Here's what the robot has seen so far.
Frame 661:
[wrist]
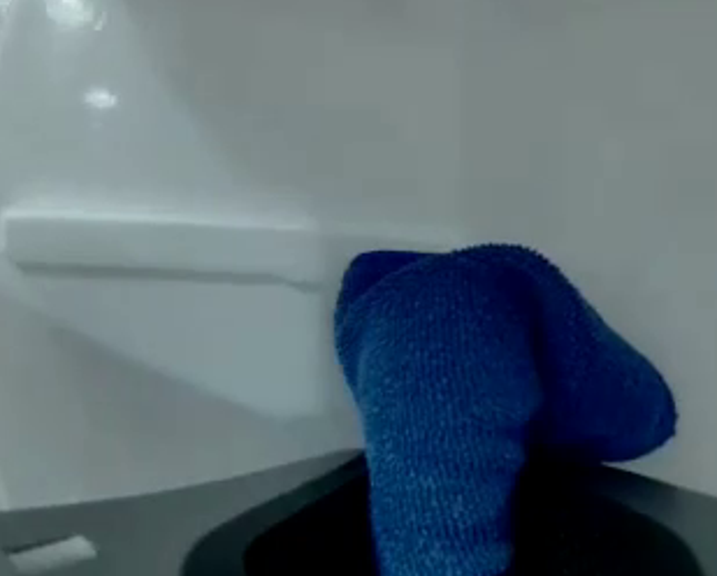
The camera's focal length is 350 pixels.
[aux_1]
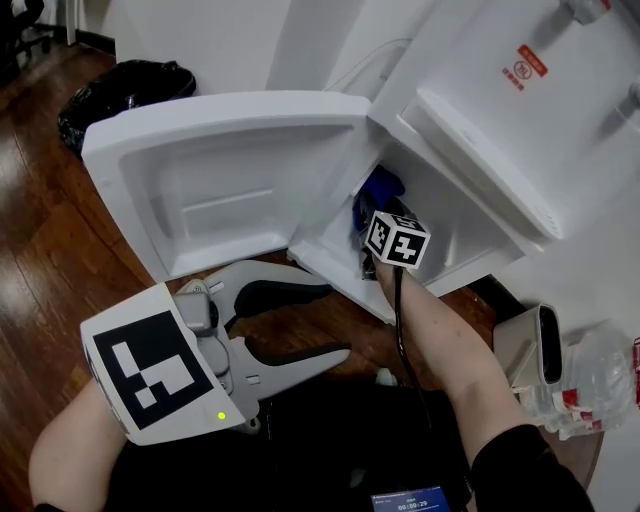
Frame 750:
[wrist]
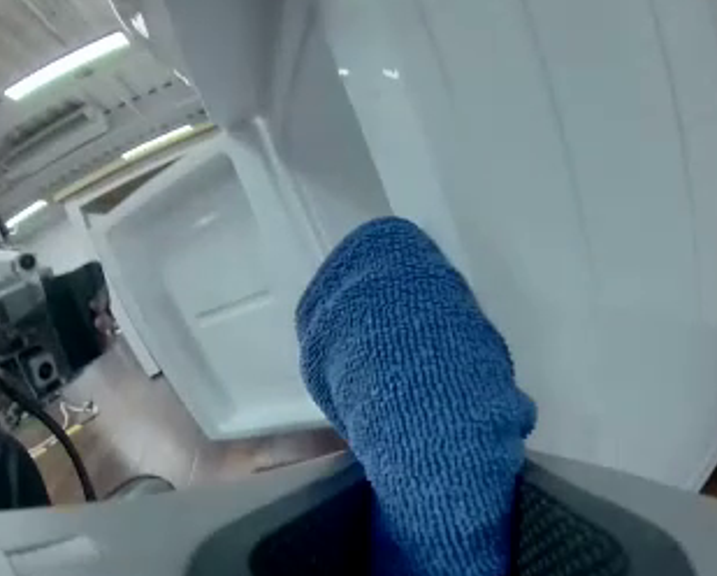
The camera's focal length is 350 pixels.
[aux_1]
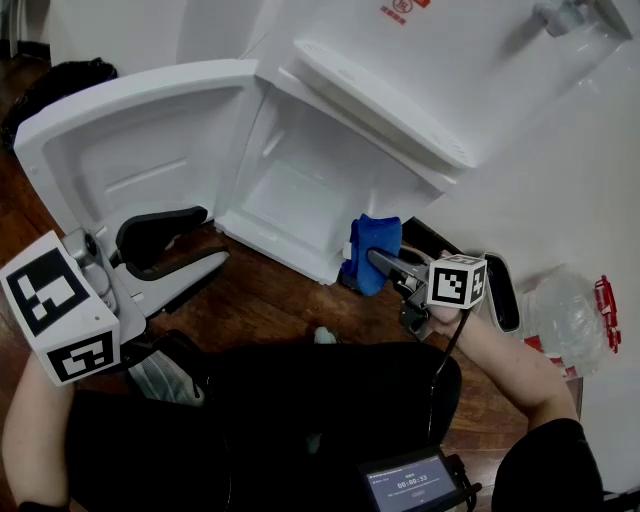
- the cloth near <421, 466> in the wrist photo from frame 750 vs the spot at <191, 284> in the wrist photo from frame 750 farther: The spot at <191, 284> in the wrist photo from frame 750
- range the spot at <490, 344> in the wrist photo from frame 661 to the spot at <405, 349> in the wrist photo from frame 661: 0.7 inches
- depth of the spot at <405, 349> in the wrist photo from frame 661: 2.9 inches
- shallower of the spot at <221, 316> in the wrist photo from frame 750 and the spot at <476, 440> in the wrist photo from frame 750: The spot at <476, 440> in the wrist photo from frame 750
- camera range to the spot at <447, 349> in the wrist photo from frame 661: 2.8 inches
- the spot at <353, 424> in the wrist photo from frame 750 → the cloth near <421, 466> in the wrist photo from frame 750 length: 0.9 inches
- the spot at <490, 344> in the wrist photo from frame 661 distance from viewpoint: 2.8 inches
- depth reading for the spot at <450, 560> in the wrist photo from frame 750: 2.6 inches
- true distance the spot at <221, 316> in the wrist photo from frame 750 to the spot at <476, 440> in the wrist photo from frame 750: 17.9 inches
